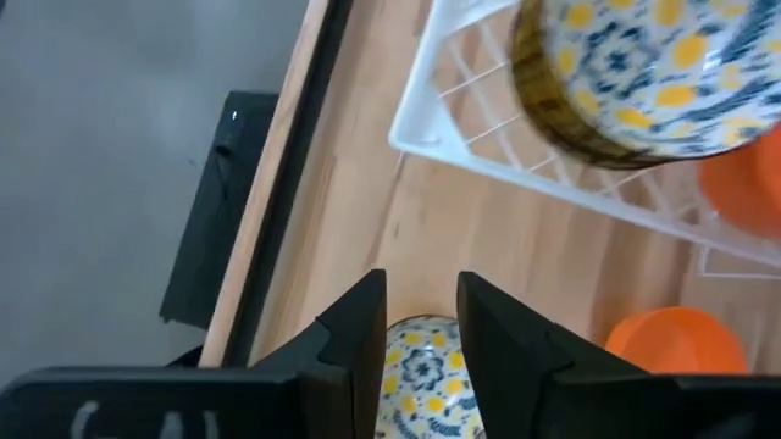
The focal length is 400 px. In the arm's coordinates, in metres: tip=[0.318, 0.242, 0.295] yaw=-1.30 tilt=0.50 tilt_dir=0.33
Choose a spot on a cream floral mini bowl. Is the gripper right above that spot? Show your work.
Cream floral mini bowl: at (665, 65)
Spot straight below the gripper: (414, 286)
Error right in the picture ≈ 0.117 m
Error up in the picture ≈ 0.103 m
Picture right, in the arm's axes = (cos(yaw), sin(yaw)) = (cos(-1.30), sin(-1.30)) = (0.267, -0.964)
Picture up, in the arm's axes = (-sin(yaw), cos(yaw)) = (0.964, 0.267)
Move = error right * picture right + error up * picture up = 0.117 * (0.267, -0.964) + 0.103 * (0.964, 0.267) = (0.131, -0.085) m
New position = tip + move = (0.318, 0.242) + (0.131, -0.085) = (0.449, 0.157) m
Distance to move = sqrt(0.131^2 + (-0.085)^2) = 0.156 m
Lined up (within 0.02 m)? 0.156 >= 0.02, so no
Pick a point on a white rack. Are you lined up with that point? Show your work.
White rack: at (448, 87)
Spot straight below the gripper: (414, 286)
Error right in the picture ≈ 0.037 m
Error up in the picture ≈ 0.204 m
Picture right, in the arm's axes = (cos(yaw), sin(yaw)) = (cos(-1.30), sin(-1.30)) = (0.267, -0.964)
Picture up, in the arm's axes = (-sin(yaw), cos(yaw)) = (0.964, 0.267)
Move = error right * picture right + error up * picture up = 0.037 * (0.267, -0.964) + 0.204 * (0.964, 0.267) = (0.207, 0.019) m
New position = tip + move = (0.318, 0.242) + (0.207, 0.019) = (0.525, 0.261) m
Distance to move = sqrt(0.207^2 + 0.019^2) = 0.208 m
Lined up (within 0.02 m)? 0.208 >= 0.02, so no
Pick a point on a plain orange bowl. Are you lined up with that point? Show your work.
Plain orange bowl: at (671, 340)
Spot straight below the gripper: (414, 286)
Error right in the picture ≈ 0.258 m
Error up in the picture ≈ -0.056 m
Picture right, in the arm's axes = (cos(yaw), sin(yaw)) = (cos(-1.30), sin(-1.30)) = (0.267, -0.964)
Picture up, in the arm's axes = (-sin(yaw), cos(yaw)) = (0.964, 0.267)
Move = error right * picture right + error up * picture up = 0.258 * (0.267, -0.964) + (-0.056) * (0.964, 0.267) = (0.015, -0.264) m
New position = tip + move = (0.318, 0.242) + (0.015, -0.264) = (0.333, -0.022) m
Distance to move = sqrt(0.015^2 + (-0.264)^2) = 0.264 m
Lined up (within 0.02 m)? 0.264 >= 0.02, so no
